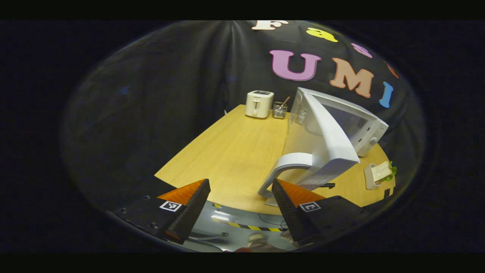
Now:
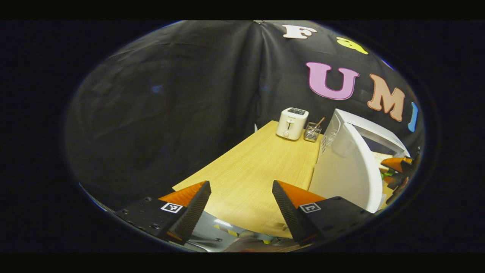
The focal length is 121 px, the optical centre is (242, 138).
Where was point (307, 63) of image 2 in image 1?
[270, 51]
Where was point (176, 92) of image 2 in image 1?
[149, 83]
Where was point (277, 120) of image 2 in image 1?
[245, 102]
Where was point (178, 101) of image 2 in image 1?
[150, 91]
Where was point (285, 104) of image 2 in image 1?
[251, 88]
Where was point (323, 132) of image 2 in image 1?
[289, 109]
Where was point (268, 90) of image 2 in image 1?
[233, 77]
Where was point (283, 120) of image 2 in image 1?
[250, 100]
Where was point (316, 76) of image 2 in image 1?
[279, 61]
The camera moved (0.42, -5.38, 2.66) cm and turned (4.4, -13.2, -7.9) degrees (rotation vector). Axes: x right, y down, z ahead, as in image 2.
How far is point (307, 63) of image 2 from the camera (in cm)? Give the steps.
In image 1: (270, 51)
Lens distortion: too large to triangulate
Estimated depth: about 50.3 cm
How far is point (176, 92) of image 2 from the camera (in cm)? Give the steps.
In image 1: (149, 83)
Lens distortion: too large to triangulate
Estimated depth: about 34.3 cm
